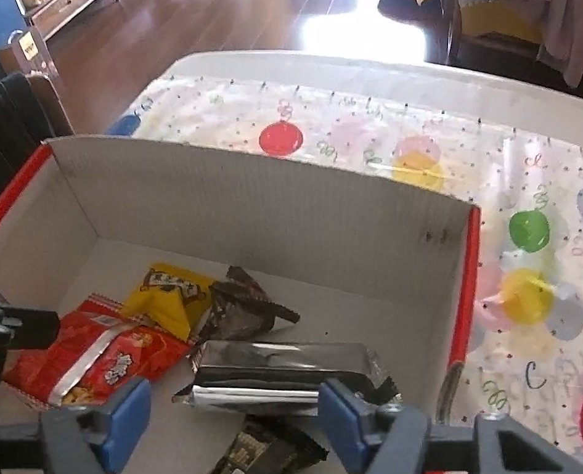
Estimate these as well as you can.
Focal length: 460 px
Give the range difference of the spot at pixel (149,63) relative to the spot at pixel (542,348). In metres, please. 1.777
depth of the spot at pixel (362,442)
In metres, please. 0.088
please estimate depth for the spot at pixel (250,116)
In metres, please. 0.450
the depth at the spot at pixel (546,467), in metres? 0.068
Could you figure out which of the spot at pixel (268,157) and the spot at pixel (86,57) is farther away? spot at pixel (86,57)
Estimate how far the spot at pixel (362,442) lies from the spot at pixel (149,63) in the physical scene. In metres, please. 2.271
